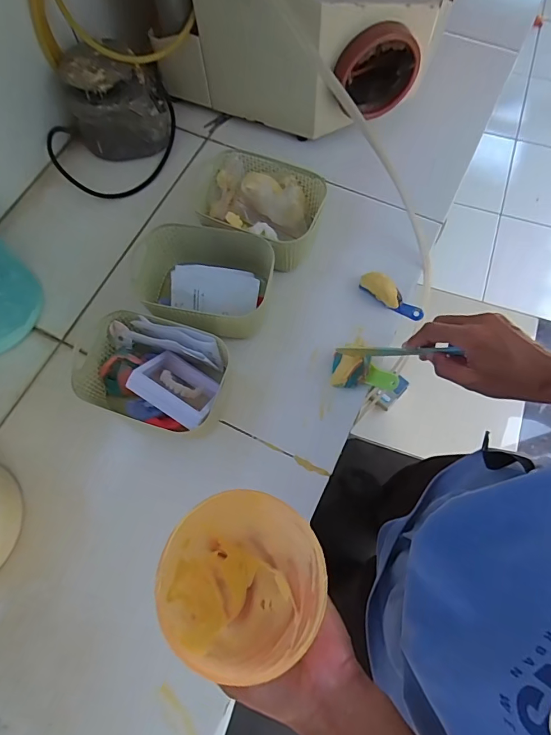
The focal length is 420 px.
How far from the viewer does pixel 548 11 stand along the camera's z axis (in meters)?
1.969

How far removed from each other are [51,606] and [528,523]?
48.6 centimetres

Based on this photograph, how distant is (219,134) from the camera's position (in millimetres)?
703

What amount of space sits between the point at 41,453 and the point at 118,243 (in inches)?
13.47

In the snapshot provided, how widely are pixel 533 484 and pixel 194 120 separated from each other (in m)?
0.712

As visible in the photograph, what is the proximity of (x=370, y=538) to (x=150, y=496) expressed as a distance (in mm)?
802

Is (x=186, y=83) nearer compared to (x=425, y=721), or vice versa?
(x=425, y=721)

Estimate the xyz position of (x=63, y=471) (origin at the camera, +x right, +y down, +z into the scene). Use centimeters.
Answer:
(-25.2, 12.3, 49.8)

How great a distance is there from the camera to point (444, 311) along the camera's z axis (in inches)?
59.89

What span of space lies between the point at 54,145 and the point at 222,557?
26.94 inches

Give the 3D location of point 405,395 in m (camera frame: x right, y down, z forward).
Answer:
(0.402, 0.088, 1.302)

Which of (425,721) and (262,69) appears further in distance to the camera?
(262,69)

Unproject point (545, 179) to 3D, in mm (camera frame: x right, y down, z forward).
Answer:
(1116, -777, 1741)

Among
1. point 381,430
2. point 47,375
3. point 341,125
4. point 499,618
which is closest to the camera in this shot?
point 499,618

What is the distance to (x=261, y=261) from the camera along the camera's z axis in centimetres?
56.2

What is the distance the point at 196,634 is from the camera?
0.307 metres

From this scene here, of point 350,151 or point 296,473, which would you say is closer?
point 296,473

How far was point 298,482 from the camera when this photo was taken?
1.646 feet

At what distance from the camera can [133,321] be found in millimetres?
495

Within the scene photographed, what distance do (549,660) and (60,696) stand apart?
18.48 inches

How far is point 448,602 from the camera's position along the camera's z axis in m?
0.299

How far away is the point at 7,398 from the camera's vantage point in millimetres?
542

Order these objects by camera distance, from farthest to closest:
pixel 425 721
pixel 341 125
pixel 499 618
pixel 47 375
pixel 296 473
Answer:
pixel 341 125 > pixel 47 375 > pixel 296 473 > pixel 425 721 > pixel 499 618
